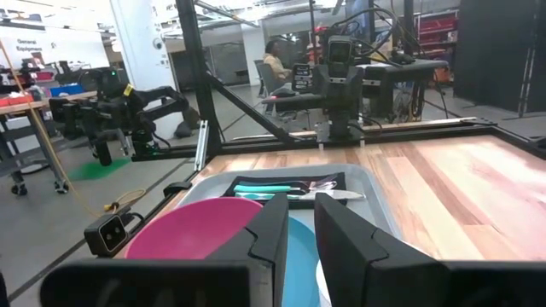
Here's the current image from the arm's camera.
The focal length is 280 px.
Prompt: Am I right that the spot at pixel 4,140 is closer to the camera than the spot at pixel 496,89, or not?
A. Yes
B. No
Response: A

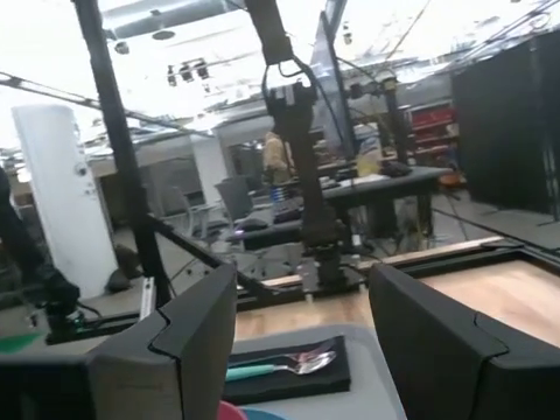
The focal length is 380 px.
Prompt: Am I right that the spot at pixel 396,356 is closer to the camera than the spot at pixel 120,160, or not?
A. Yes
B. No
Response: A

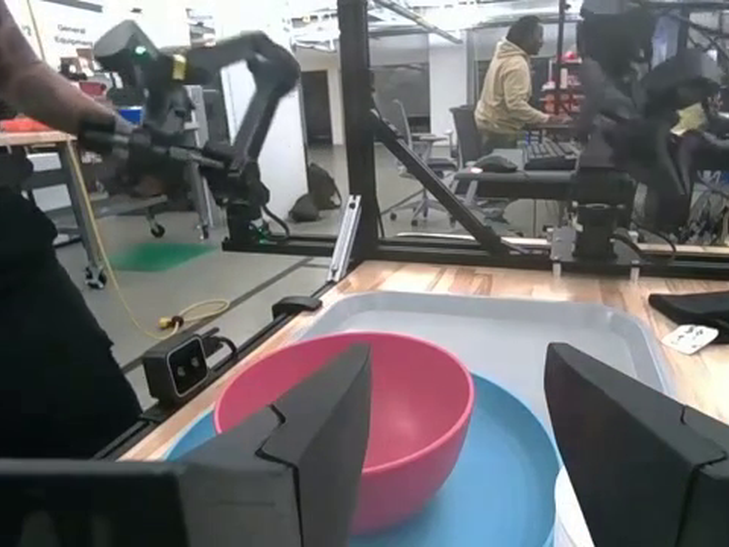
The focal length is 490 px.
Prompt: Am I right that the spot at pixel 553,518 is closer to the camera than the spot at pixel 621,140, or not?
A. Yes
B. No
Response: A

